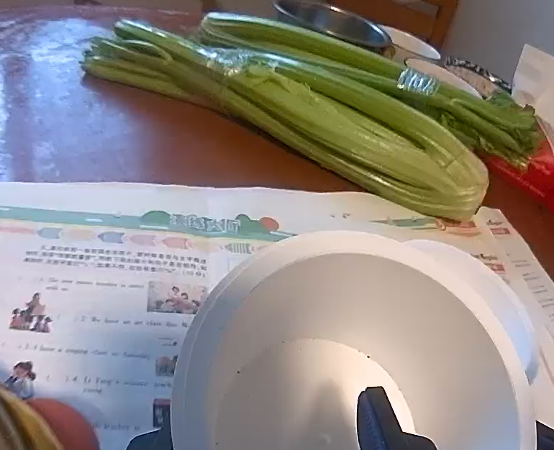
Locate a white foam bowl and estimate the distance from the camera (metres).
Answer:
(339, 423), 0.138 metres

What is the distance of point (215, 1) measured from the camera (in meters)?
1.182

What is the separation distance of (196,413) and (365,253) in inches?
2.73

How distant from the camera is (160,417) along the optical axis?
0.190 meters

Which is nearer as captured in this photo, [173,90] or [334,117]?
[334,117]

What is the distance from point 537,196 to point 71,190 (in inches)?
19.44

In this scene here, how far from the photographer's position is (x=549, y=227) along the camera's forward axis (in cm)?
45.2

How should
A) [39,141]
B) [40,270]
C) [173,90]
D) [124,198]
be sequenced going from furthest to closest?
[173,90] > [39,141] > [124,198] > [40,270]

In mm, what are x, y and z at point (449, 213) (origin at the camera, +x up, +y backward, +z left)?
(13, -364, -148)

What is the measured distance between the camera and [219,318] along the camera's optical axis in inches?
4.20

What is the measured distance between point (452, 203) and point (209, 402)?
1.030ft

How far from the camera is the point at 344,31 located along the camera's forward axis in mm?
577

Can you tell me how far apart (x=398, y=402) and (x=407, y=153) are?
250mm

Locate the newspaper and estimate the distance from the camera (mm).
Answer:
[9, 265], 227 mm

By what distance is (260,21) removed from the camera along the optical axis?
482 millimetres

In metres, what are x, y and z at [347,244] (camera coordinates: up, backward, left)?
(-0.006, -0.132, -0.021)

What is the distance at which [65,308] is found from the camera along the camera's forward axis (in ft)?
0.720

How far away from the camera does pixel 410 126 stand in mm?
359

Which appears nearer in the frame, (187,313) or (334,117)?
(187,313)
